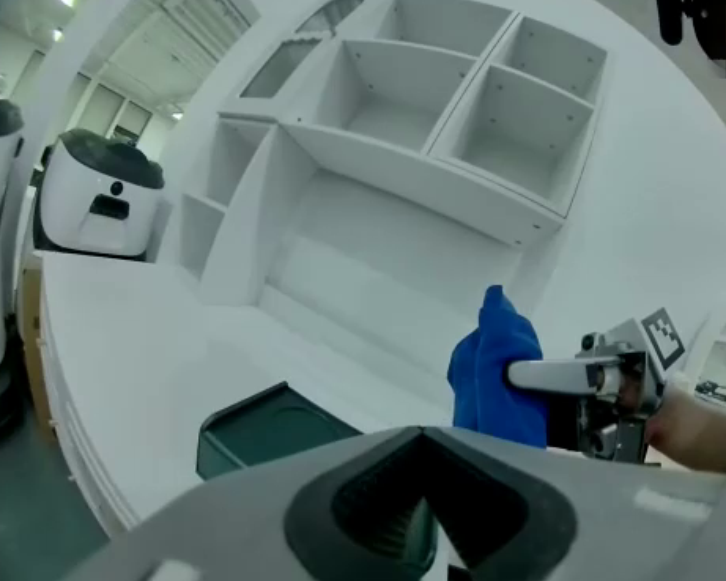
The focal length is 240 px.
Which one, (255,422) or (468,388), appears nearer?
(468,388)

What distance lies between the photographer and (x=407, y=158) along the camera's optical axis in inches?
17.07

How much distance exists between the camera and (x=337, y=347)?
0.686 metres

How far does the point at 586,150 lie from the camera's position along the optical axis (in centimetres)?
29.7

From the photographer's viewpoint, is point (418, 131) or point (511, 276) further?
point (418, 131)

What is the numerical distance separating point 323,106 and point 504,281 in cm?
71.9

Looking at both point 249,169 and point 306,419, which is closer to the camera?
point 306,419

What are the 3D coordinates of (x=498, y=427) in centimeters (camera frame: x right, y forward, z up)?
(9.6, 13.9, -10.2)

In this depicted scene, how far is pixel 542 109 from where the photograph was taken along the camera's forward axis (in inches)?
15.25

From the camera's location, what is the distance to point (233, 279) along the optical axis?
2.202 ft

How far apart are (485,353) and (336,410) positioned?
34.0 centimetres

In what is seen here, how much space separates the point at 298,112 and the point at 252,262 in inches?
16.95

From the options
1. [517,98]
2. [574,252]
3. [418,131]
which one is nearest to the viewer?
[517,98]

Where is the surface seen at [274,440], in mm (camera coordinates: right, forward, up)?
(-100, 227, -155)

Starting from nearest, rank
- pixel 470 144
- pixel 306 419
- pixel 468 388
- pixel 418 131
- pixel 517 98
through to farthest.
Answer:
1. pixel 468 388
2. pixel 306 419
3. pixel 517 98
4. pixel 470 144
5. pixel 418 131

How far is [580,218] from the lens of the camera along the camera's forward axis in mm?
484

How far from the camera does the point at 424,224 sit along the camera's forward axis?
0.654m

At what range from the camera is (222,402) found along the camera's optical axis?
1.081 ft

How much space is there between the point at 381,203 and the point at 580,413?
0.688 metres

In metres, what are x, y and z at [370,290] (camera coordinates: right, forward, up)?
(0.022, 0.692, 0.000)

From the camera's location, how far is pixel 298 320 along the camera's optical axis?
0.734 meters

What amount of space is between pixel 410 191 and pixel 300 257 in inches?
15.82

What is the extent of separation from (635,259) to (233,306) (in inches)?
47.38
